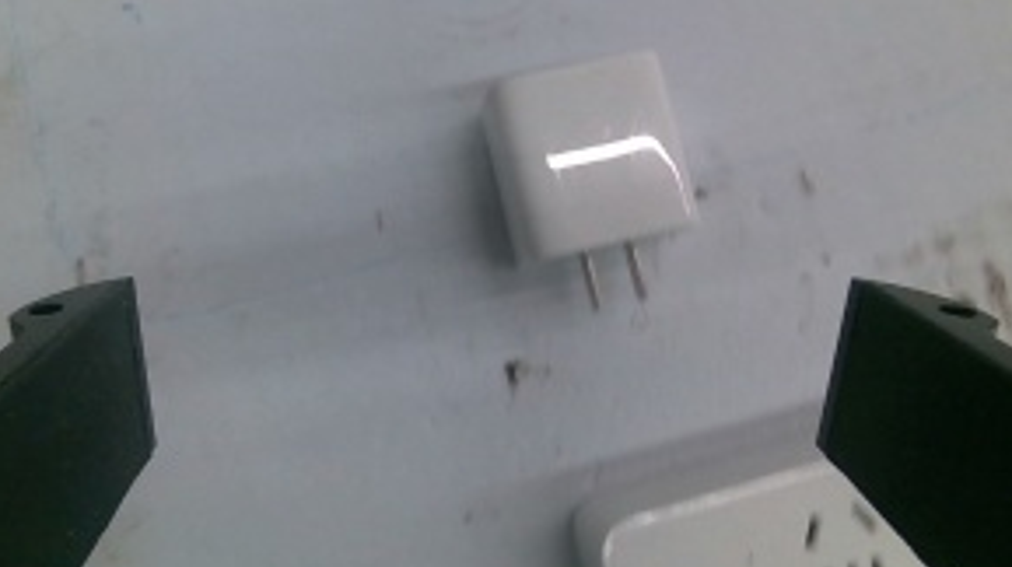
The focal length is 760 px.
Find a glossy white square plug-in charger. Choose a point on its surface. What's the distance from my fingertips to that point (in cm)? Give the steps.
Where the fingertips would meet: pixel (481, 355), depth: about 11.4 cm
Glossy white square plug-in charger: pixel (579, 124), depth: about 19.5 cm
Ahead = object depth - fingertip depth = 19.5 - 11.4 = 8.1 cm
Right of the fingertips: about 3.2 cm
Down from the fingertips: about -5.4 cm
Distance = sqrt(ahead^2 + right^2 + down^2) = sqrt(8.1^2 + 3.2^2 + (-5.4)^2) = 10.2 cm
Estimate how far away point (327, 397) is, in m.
0.216
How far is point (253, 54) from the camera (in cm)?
22.3
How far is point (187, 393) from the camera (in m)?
0.215
